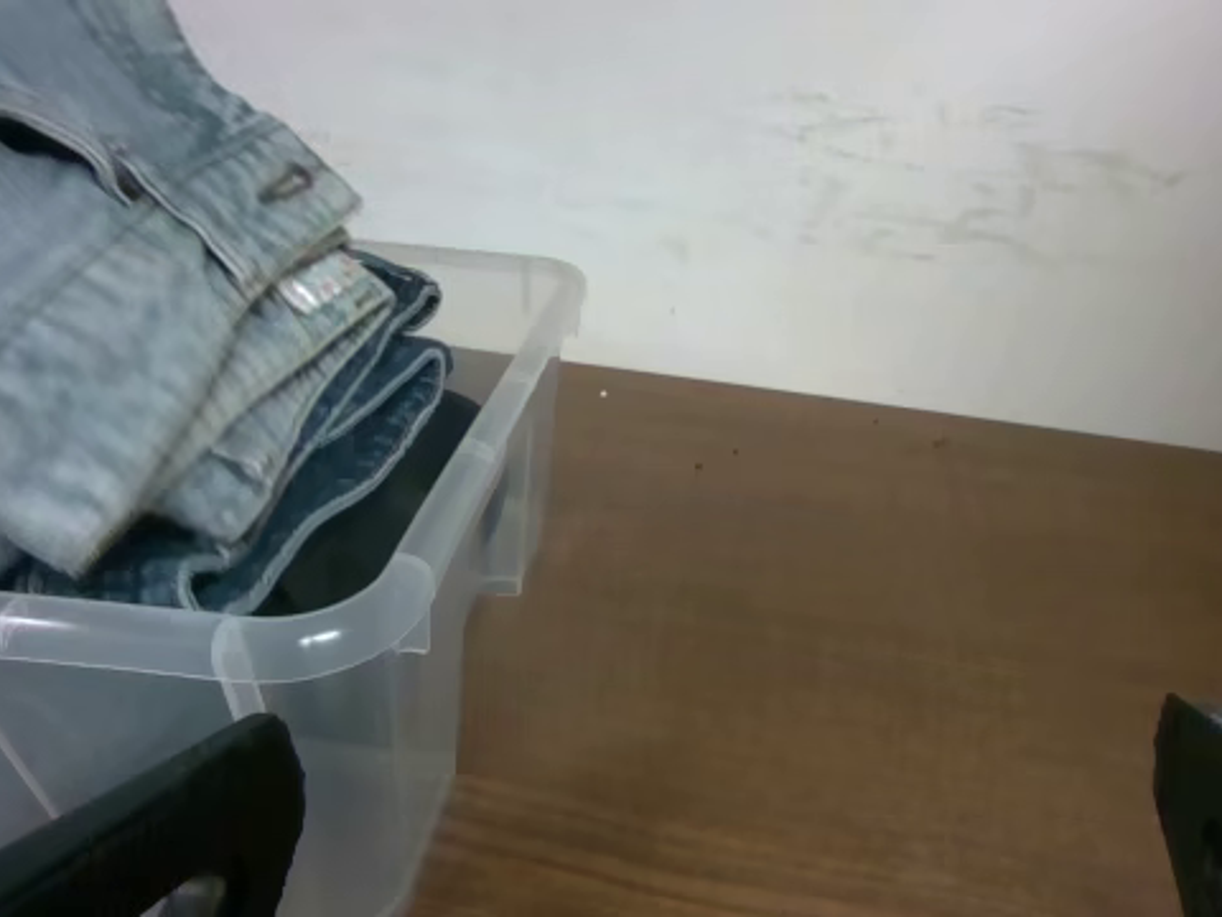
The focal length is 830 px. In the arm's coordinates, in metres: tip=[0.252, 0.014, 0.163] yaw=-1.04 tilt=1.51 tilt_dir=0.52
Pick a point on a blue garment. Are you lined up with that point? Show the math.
Blue garment: pixel (108, 202)
Going straight down, the gripper lands: below the image
Gap right in the image ≈ -0.170 m
Gap up in the image ≈ 0.172 m
Image right, in the arm's axes = (cos(yaw), sin(yaw)) = (cos(-1.04), sin(-1.04)) = (0.506, -0.862)
Image up, in the arm's axes = (-sin(yaw), cos(yaw)) = (0.862, 0.506)
Move = gap right * image right + gap up * image up = -0.170 * (0.506, -0.862) + 0.172 * (0.862, 0.506) = (0.062, 0.234) m
Goal = tip + move = (0.252, 0.014) + (0.062, 0.234) = (0.314, 0.248) m
Length of the move = sqrt(0.062^2 + 0.234^2) = 0.242 m
Lined up (within 0.02 m)? 0.242 >= 0.02, so no
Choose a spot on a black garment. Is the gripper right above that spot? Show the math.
Black garment: pixel (347, 551)
Going straight down, the gripper lands: below the image
Gap right in the image ≈ -0.102 m
Gap up in the image ≈ 0.147 m
Image right, in the arm's axes = (cos(yaw), sin(yaw)) = (cos(-1.04), sin(-1.04)) = (0.506, -0.862)
Image up, in the arm's axes = (-sin(yaw), cos(yaw)) = (0.862, 0.506)
Move = gap right * image right + gap up * image up = -0.102 * (0.506, -0.862) + 0.147 * (0.862, 0.506) = (0.075, 0.162) m
Goal = tip + move = (0.252, 0.014) + (0.075, 0.162) = (0.327, 0.176) m
Length of the move = sqrt(0.075^2 + 0.162^2) = 0.179 m
Lined up (within 0.02 m)? 0.179 >= 0.02, so no
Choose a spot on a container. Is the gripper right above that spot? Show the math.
Container: pixel (52, 691)
Going straight down, the gripper lands: below the image
Gap right in the image ≈ -0.138 m
Gap up in the image ≈ 0.068 m
Image right, in the arm's axes = (cos(yaw), sin(yaw)) = (cos(-1.04), sin(-1.04)) = (0.506, -0.862)
Image up, in the arm's axes = (-sin(yaw), cos(yaw)) = (0.862, 0.506)
Move = gap right * image right + gap up * image up = -0.138 * (0.506, -0.862) + 0.068 * (0.862, 0.506) = (-0.011, 0.153) m
Goal = tip + move = (0.252, 0.014) + (-0.011, 0.153) = (0.241, 0.167) m
Length of the move = sqrt((-0.011)^2 + 0.153^2) = 0.153 m
Lined up (within 0.02 m)? 0.153 >= 0.02, so no
